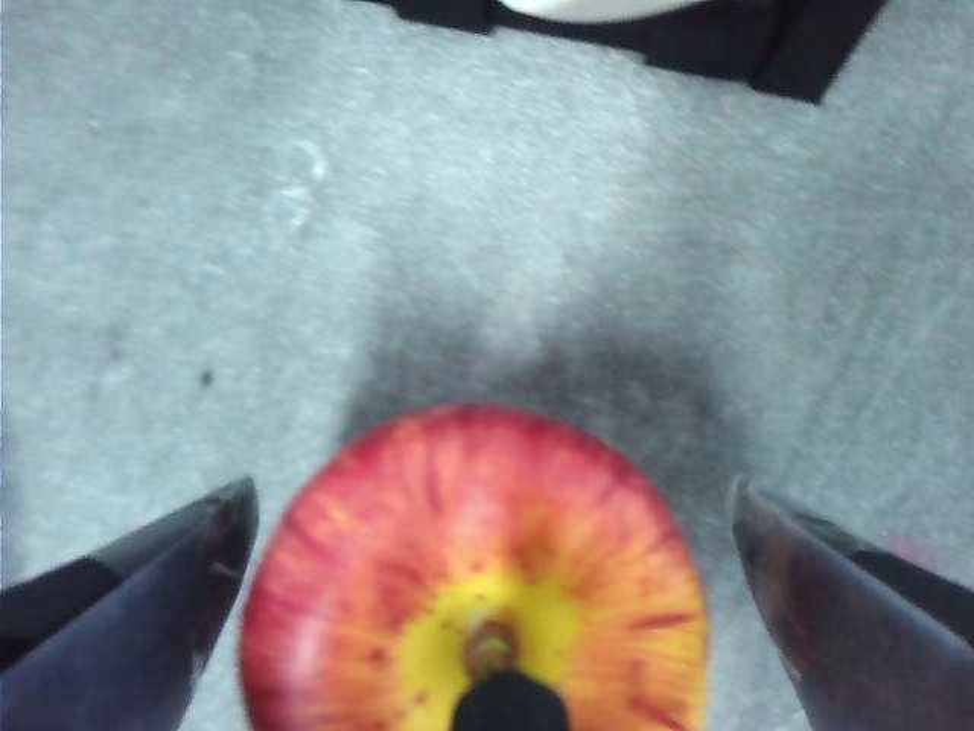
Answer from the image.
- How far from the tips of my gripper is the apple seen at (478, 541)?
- Measured from the fingertips, the apple seen at (478, 541) is 45 millimeters away.
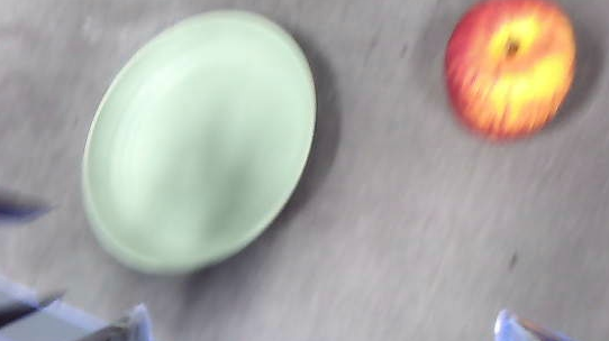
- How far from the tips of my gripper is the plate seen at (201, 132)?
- Measured from the fingertips, the plate is 310 millimeters away.
